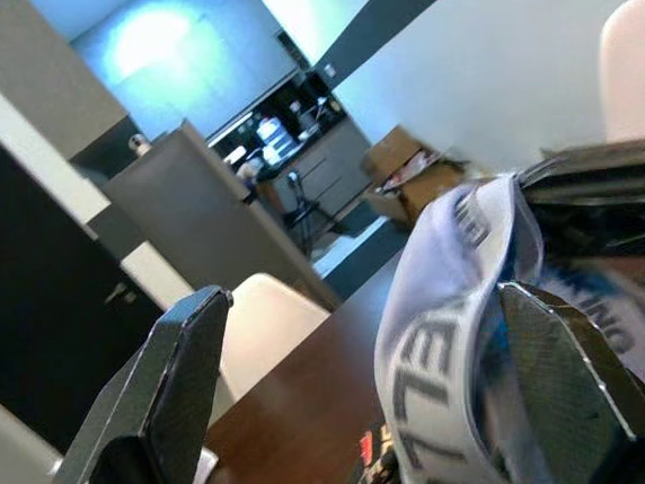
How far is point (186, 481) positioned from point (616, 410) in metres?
0.073

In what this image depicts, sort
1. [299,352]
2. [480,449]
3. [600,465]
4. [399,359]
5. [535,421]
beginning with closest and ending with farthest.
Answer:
[600,465]
[535,421]
[480,449]
[399,359]
[299,352]

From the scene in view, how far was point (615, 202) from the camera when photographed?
0.376 feet

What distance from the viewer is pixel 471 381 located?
12.0cm

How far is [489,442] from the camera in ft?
0.388

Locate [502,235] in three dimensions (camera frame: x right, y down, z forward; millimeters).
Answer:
(52, -2, 130)

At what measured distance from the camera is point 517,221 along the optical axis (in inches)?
5.14

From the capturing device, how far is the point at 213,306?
10.4cm

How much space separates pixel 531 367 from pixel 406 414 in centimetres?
6.1

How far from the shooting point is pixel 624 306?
135mm

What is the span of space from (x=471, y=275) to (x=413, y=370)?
0.116ft

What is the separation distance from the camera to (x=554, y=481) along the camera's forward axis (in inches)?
3.28

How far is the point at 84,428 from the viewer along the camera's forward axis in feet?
0.224

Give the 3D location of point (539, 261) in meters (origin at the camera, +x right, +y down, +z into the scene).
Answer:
(0.063, 0.005, 0.128)

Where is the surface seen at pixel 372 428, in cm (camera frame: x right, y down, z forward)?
(5.6, 21.0, 51.1)

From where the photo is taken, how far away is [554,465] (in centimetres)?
8.4

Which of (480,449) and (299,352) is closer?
(480,449)

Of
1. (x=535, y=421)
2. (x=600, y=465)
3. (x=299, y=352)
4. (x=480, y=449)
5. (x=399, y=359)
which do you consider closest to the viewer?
(x=600, y=465)

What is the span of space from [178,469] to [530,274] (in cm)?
10.3

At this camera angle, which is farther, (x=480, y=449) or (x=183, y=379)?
(x=480, y=449)

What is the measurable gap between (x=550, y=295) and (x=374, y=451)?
417mm

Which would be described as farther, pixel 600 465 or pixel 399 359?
pixel 399 359

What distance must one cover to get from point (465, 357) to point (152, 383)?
8.1 cm
